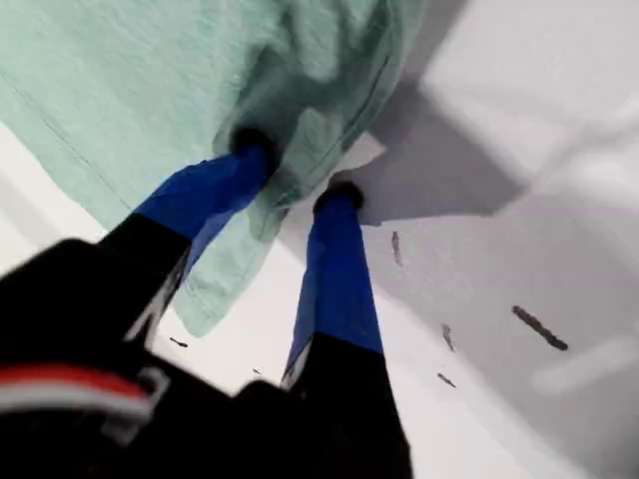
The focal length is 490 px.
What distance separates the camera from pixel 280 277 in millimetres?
189

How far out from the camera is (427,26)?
0.363 ft

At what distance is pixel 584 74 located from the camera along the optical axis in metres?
0.099

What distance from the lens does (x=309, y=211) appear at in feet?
0.517

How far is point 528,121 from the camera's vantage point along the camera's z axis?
0.110 meters

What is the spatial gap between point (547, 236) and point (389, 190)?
1.68 inches

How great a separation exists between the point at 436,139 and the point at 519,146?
0.020 m

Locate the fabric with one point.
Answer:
(151, 81)

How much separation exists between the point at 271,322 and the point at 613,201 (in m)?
0.140

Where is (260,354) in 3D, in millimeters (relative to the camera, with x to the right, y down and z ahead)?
(-27, 55, 233)

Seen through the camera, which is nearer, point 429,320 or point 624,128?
point 624,128

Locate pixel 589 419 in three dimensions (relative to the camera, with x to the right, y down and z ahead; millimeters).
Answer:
(81, 54, 147)

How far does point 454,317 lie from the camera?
154 mm

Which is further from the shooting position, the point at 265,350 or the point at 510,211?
the point at 265,350

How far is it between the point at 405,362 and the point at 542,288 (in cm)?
6.3

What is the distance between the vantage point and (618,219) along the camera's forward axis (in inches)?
4.37

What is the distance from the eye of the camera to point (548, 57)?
0.101 m

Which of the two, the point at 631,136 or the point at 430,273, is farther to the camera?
the point at 430,273
